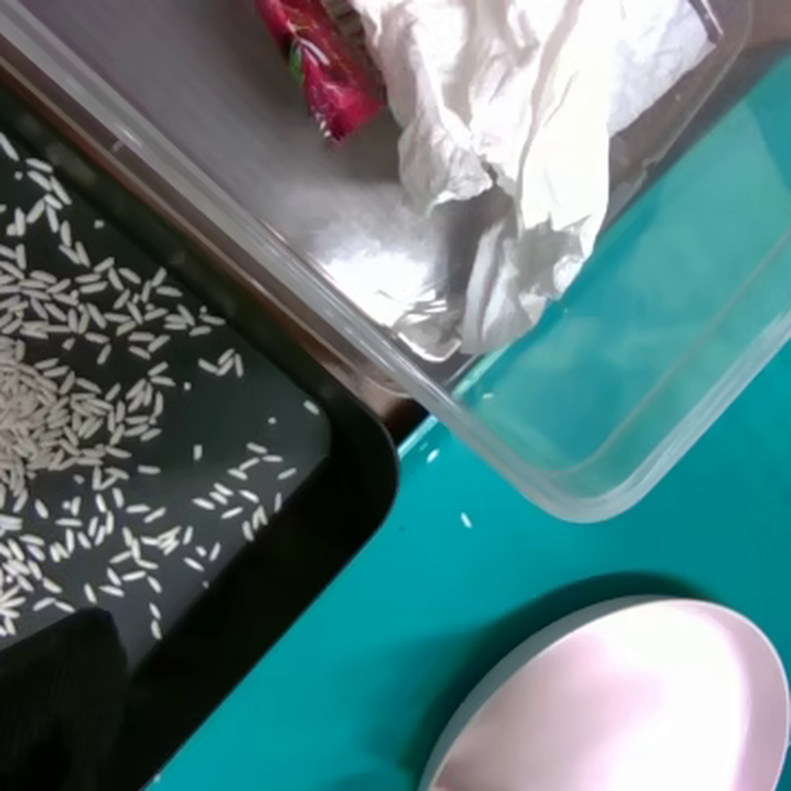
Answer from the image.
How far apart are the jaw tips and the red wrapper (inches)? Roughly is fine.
5 in from the fingertips.

